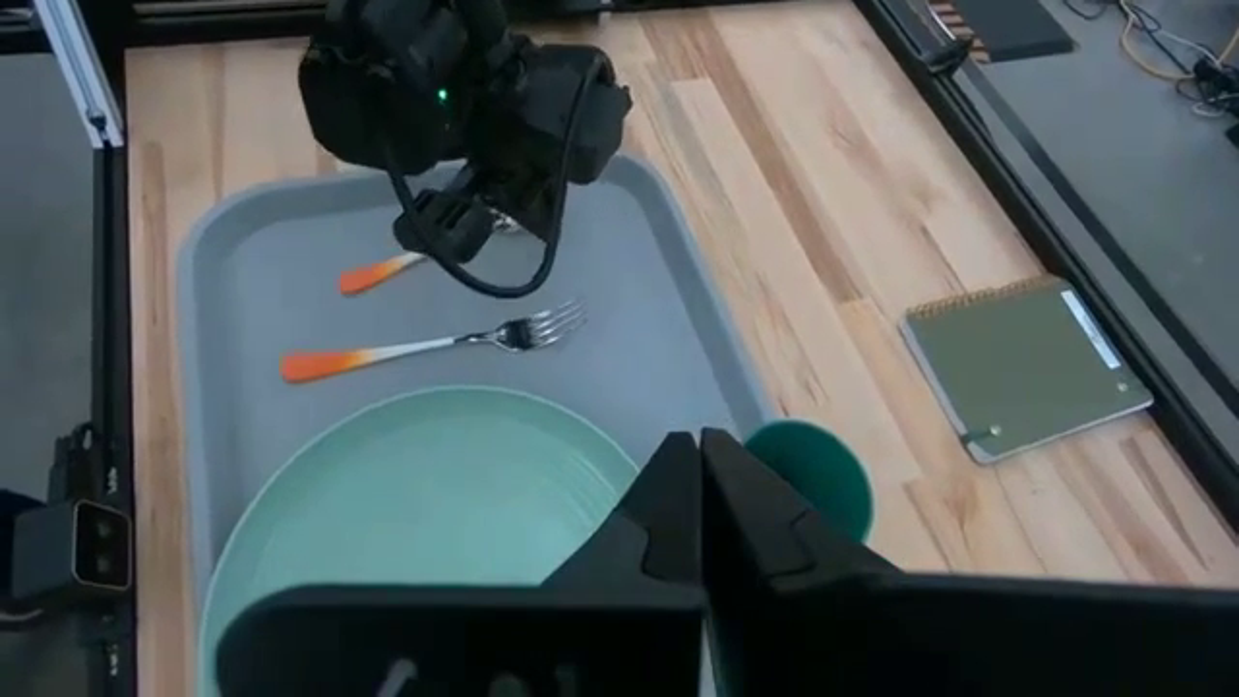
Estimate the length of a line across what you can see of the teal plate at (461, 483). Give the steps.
Real size: about 23.1 cm
Edges: (214, 577), (610, 442)
Size in pixels = sqrt((610 - 214)^2 + (577 - 442)^2) = 418 px
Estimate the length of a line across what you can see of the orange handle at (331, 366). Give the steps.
Real size: about 5.5 cm
Edges: (281, 368), (364, 365)
Size in pixels = sqrt((364 - 281)^2 + (368 - 365)^2) = 83 px
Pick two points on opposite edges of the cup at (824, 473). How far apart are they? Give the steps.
Real size: about 7.2 cm
Edges: (771, 424), (872, 518)
Size in pixels = sqrt((872 - 771)^2 + (518 - 424)^2) = 138 px
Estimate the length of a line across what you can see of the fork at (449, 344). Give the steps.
Real size: about 21.4 cm
Edges: (283, 376), (586, 318)
Size in pixels = sqrt((586 - 283)^2 + (376 - 318)^2) = 309 px
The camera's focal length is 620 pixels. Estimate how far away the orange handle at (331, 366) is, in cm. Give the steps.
Distance from the camera = focal length * real size / size in pixels = 620 * 5.5 / 83 = 41.1 cm
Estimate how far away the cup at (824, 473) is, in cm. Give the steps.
Distance from the camera = focal length * real size / size in pixels = 620 * 7.2 / 138 = 32.3 cm
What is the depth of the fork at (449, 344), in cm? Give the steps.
Distance from the camera = focal length * real size / size in pixels = 620 * 21.4 / 309 = 42.9 cm
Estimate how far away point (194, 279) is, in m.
0.42
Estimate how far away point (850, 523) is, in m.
0.34
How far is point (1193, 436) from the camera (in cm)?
49.0
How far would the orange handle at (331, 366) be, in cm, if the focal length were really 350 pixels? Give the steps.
Distance from the camera = focal length * real size / size in pixels = 350 * 5.5 / 83 = 23.2 cm
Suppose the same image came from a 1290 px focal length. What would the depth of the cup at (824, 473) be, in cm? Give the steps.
Distance from the camera = focal length * real size / size in pixels = 1290 * 7.2 / 138 = 67.3 cm
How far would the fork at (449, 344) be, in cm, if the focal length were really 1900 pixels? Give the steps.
Distance from the camera = focal length * real size / size in pixels = 1900 * 21.4 / 309 = 131.6 cm
